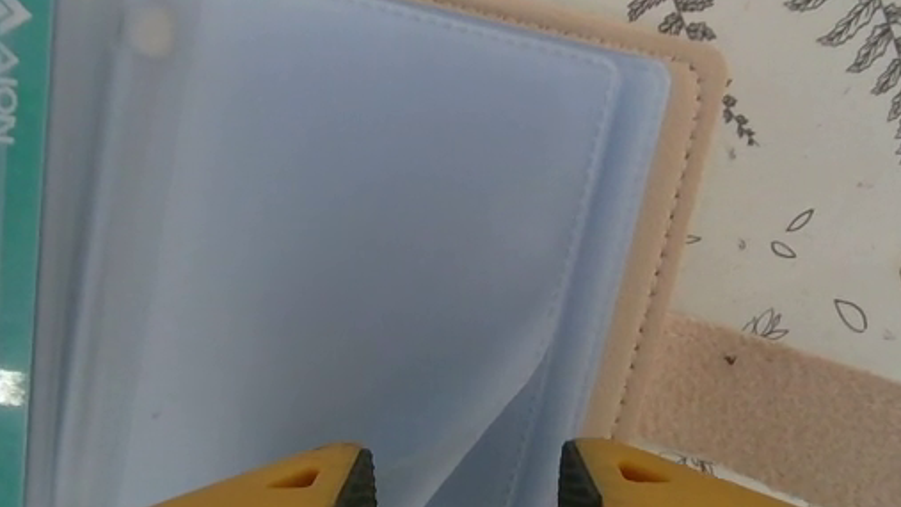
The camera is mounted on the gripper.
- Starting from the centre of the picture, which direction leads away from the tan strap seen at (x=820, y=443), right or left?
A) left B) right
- A) left
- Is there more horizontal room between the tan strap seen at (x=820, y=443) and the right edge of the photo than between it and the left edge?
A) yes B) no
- B) no
